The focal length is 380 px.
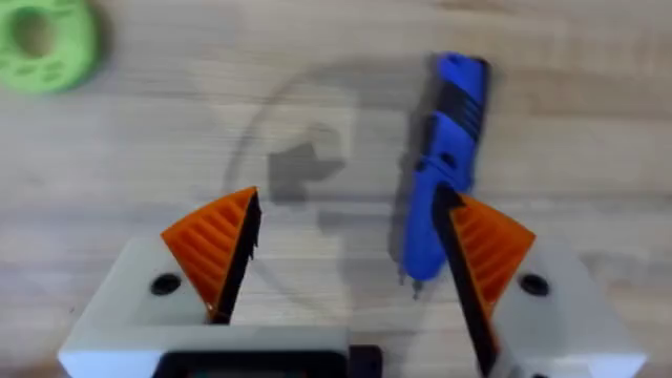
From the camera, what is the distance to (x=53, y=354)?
1.209 feet

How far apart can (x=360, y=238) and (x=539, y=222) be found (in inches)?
7.16

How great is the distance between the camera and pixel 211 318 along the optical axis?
6.16 inches

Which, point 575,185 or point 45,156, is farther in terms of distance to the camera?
point 575,185

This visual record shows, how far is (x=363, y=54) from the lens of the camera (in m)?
0.338

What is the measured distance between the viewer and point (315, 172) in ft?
1.165

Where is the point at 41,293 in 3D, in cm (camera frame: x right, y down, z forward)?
(-27.7, 10.2, 35.5)

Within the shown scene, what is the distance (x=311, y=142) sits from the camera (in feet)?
1.146

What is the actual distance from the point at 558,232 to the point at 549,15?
8.26 inches

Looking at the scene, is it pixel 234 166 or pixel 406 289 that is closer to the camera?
pixel 234 166

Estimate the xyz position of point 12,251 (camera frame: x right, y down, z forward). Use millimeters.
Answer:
(-295, 61, 344)

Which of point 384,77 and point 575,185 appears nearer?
point 384,77

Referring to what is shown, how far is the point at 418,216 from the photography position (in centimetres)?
33.4

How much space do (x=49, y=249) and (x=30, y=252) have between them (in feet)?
0.054

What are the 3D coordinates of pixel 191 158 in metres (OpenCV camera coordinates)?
(-0.133, -0.023, 0.342)

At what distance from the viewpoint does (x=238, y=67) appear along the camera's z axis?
331mm

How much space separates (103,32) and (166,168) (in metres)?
0.122

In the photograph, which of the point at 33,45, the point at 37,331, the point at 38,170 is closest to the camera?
the point at 33,45

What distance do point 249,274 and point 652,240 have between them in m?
0.418

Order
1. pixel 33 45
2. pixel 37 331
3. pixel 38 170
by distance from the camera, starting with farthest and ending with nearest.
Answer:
1. pixel 37 331
2. pixel 38 170
3. pixel 33 45

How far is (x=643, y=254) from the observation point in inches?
15.96

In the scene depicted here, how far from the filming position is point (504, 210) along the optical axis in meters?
0.381

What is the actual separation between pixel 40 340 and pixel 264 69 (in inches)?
13.09
